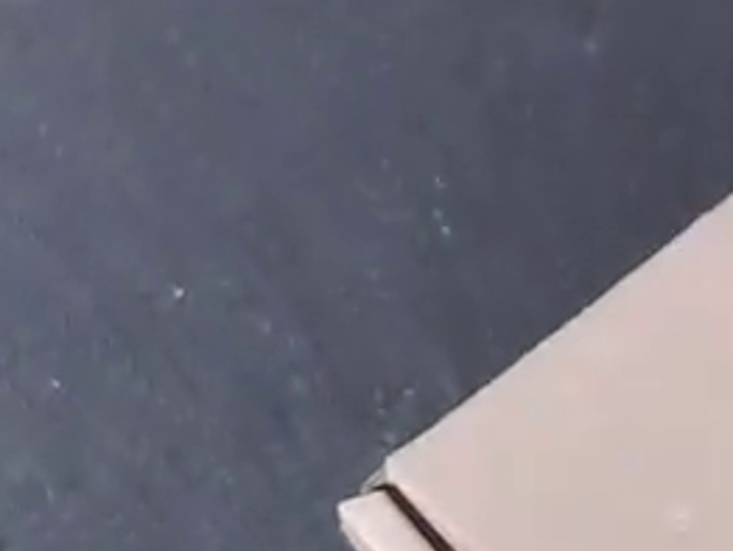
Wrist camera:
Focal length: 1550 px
(1) How far is pixel (267,502) away from pixel (393,367)? Use millimeters. Just the number.
Solution: 34
(2) How far are pixel (135,188) and pixel (46,146) from each other? Use millimeters. Just the number.
Solution: 22
(3) What's the camera's distance to pixel (267,502)? Use millimeters. Just the number.
Solution: 277
(4) distance camera pixel (46,146)
Use millimeters. Just the number.
Solution: 302
(5) How far off is pixel (530,127) from whoever took this picture? Use millimeters. Just the number.
Solution: 298
